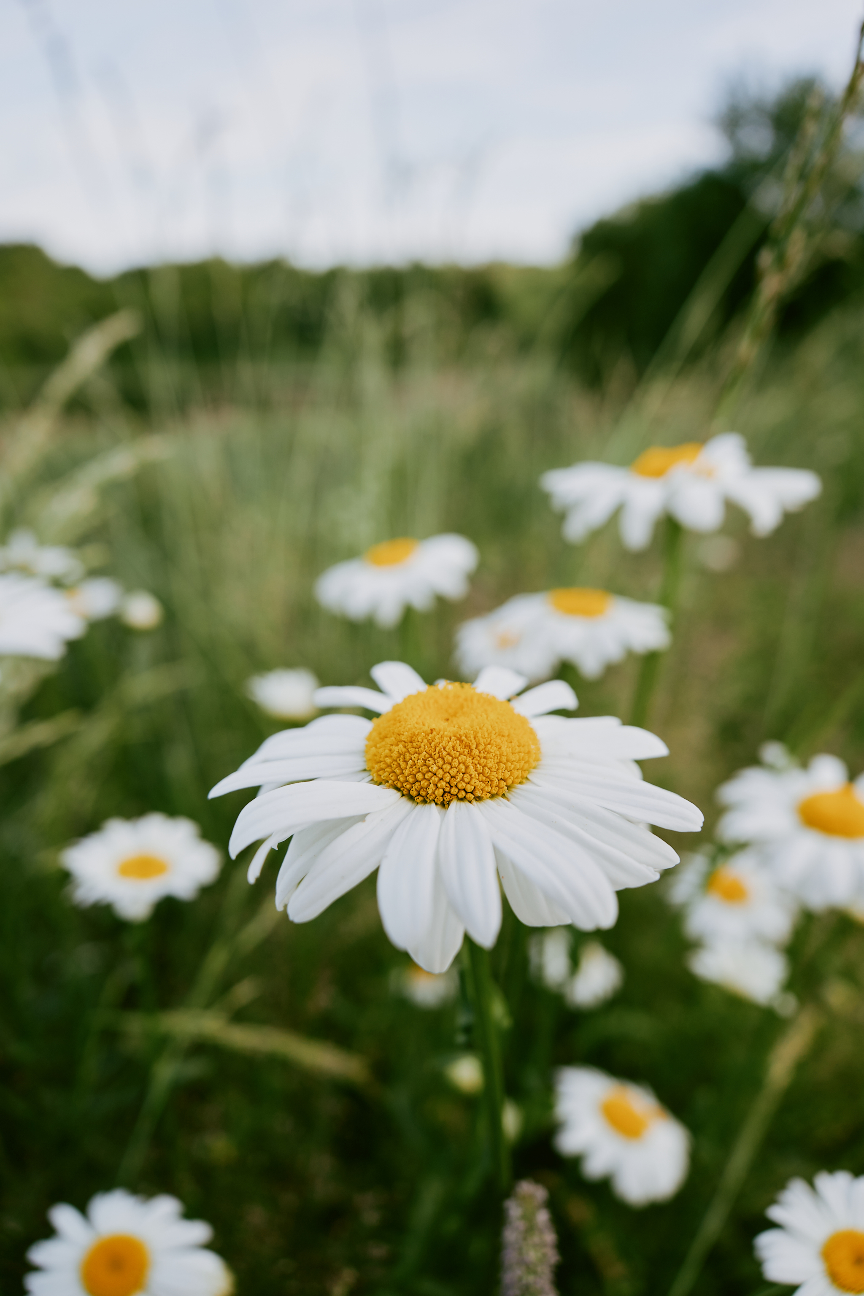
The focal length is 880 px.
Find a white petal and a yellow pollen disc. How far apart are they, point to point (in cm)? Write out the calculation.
White petal: pixel (305, 809), depth ≈ 8.7 cm
Yellow pollen disc: pixel (451, 745), depth ≈ 9.2 cm
Offset in the image plane ≈ 1.6 cm
Depth offset = 9.2 − 8.7 = 0.5 cm
Distance = √(offset in the image plane² + depth offset²) = √(1.6² + 0.5²) = 1.7 cm
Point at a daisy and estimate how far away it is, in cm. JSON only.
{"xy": [459, 810], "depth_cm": 8.9}
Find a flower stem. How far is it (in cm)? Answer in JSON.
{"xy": [489, 1059], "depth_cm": 9.8}
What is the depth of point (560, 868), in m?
0.08
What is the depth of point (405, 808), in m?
0.09
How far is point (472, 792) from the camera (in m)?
0.09
